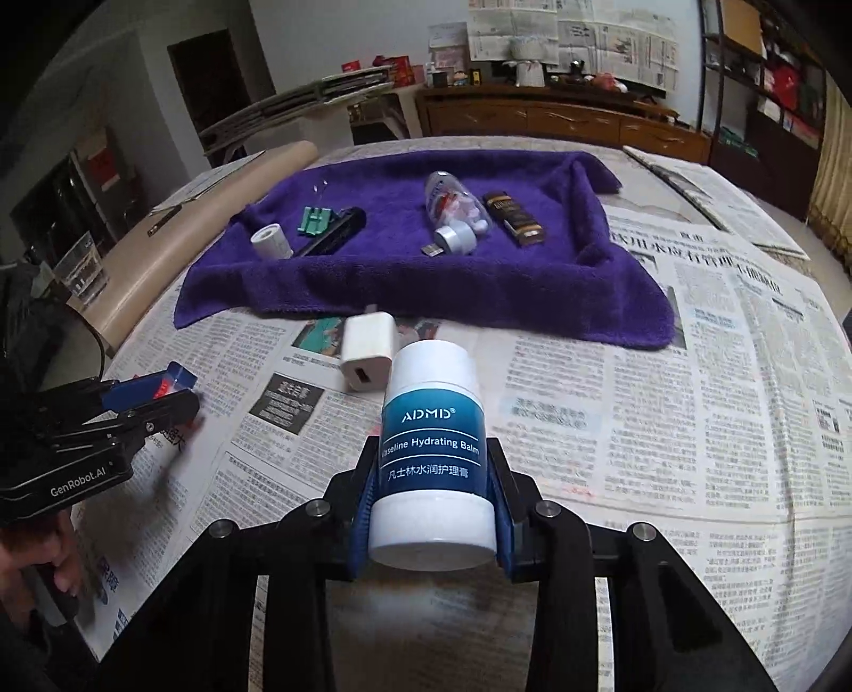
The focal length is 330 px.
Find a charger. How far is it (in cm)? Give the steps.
Pixel: (371, 337)
Edges: (366, 390), (372, 312)
Span in pixels = sqrt((372 - 366)^2 + (390 - 312)^2) = 78 px
Real span ≈ 3.9 cm
Distance = focal length * real span / span in pixels = 330 * 3.9 / 78 = 16.5 cm
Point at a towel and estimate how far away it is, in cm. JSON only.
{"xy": [575, 284], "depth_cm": 14.7}
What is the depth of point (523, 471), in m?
0.129
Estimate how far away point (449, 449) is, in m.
0.083
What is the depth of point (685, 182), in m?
0.282
